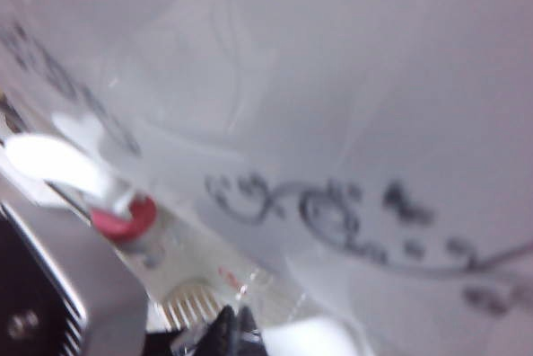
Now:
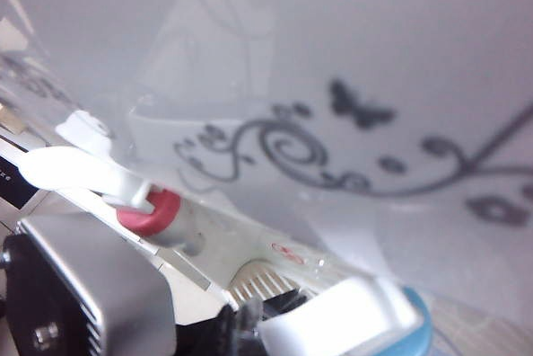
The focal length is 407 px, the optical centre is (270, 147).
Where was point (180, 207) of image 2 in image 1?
[156, 220]
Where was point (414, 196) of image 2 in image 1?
[422, 276]
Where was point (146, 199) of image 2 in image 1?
[129, 207]
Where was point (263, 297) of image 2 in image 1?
[195, 317]
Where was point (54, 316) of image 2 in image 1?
[36, 308]
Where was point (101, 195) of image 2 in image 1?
[83, 195]
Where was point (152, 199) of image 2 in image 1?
[133, 208]
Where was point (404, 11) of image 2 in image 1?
[473, 160]
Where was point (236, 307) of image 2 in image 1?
[166, 324]
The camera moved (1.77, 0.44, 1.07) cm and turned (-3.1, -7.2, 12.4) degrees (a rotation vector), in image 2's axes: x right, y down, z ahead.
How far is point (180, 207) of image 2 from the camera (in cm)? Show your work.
Same point in image 1: (156, 220)
Lens distortion: small
Corrected for the turn = (156, 220) rotated by (3.1, 7.2, -12.4) degrees = (225, 213)
Shift in x = 225 − 180 = 45 px
Pixels from centre = 225 − 270 = -45 px
Depth = (focal length × move right − pixels from centre × move ahead) / shift = (407 × 1.77 − (-45) × 1.07) / 45 = (720.39 − (-48.15)) / 45 = 768.54 / 45 = 17.1 cm
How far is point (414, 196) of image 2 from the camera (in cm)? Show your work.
Same point in image 1: (422, 276)
Lens distortion: small
Corrected for the turn = (422, 276) rotated by (3.1, 7.2, -12.4) degrees = (504, 217)
Shift in x = 504 − 414 = 90 px
Pixels from centre = 504 − 270 = 234 px
Depth = (focal length × move right − pixels from centre × move ahead) / shift = (407 × 1.77 − 234 × 1.07) / 90 = (720.39 − 250.38) / 90 = 470.01 / 90 = 5.2 cm
